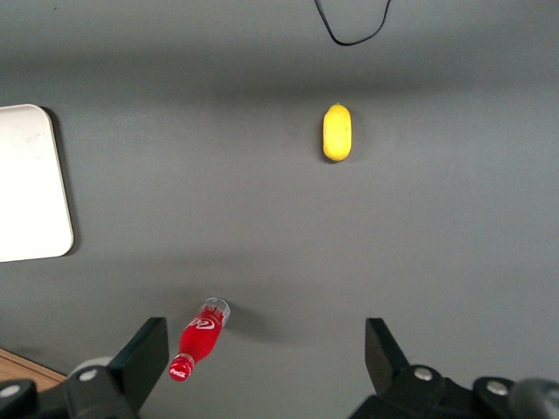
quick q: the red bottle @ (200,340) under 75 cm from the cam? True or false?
True.

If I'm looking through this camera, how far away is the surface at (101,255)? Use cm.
Roughly 60.3 cm.

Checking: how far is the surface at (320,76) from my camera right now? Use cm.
Roughly 54.6 cm.

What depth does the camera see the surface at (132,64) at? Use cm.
Roughly 55.0 cm.

